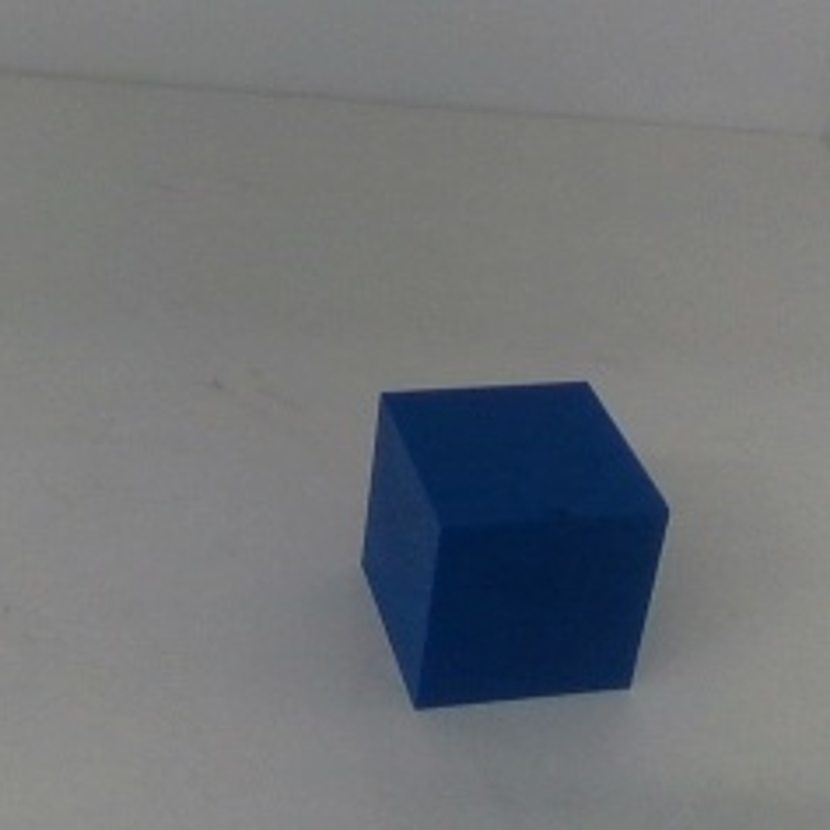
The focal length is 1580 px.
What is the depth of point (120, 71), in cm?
64.4
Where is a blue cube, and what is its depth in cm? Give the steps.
Position in the image: (513, 541)
Edges: (507, 388), (526, 699)
Size in the image = sqrt((526 - 507)**2 + (699 - 388)**2) = 312 px
Actual size ~ 6.9 cm
Depth = focal length * actual size / size in the image = 1580 * 6.9 / 312 = 34.9 cm
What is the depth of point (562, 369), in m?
0.480
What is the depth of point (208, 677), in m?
0.350
